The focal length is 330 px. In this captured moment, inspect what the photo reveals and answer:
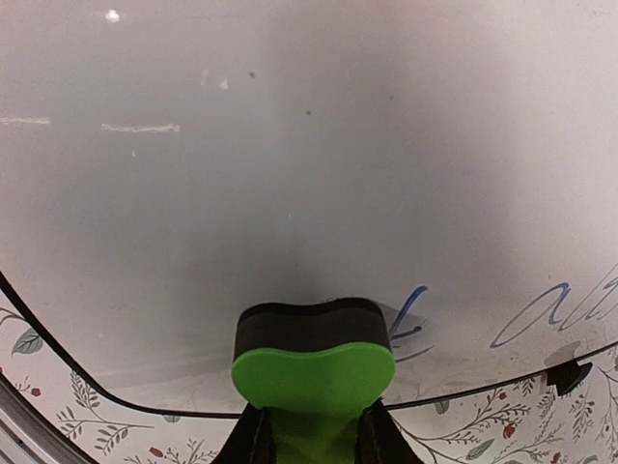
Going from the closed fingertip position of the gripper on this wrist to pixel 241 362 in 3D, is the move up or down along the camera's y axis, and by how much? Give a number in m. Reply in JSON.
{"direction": "up", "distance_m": 0.020}

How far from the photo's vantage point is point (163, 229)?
2.75 inches

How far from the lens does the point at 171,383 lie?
11.7 cm

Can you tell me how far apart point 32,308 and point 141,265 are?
0.181ft

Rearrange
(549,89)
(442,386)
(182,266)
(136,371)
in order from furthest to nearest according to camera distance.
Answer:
(442,386)
(136,371)
(182,266)
(549,89)

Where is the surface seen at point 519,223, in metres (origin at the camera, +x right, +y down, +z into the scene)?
(0.058, -0.002, 0.079)

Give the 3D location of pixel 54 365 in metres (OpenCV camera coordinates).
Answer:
(-0.152, 0.080, 0.143)

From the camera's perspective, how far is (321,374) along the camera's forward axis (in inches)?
3.04

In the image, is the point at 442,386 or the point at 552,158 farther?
the point at 442,386

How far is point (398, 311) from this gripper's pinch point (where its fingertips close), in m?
0.038

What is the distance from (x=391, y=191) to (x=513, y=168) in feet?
0.104

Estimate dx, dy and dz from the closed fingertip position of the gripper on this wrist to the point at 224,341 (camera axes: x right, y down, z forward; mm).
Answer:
(-29, -17, 5)

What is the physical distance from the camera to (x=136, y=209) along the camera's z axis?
0.065 m

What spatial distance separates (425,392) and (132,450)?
0.556 feet

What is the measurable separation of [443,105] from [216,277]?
6.6cm

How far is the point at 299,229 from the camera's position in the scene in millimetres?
74

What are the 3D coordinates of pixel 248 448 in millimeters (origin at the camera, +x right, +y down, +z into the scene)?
(-15, 54, 68)

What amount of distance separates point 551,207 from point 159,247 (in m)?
0.105

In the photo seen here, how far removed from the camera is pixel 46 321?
0.087 meters

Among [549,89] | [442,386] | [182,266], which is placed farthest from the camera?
[442,386]

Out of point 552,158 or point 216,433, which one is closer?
point 552,158

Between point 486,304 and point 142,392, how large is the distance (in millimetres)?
148

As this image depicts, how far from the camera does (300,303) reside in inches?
3.52

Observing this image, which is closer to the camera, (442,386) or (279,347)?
(279,347)

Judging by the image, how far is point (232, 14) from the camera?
0.042 metres

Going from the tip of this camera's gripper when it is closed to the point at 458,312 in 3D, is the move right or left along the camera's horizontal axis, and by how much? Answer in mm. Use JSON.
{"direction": "right", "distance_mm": 48}

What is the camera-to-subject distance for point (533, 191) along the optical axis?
0.072 m
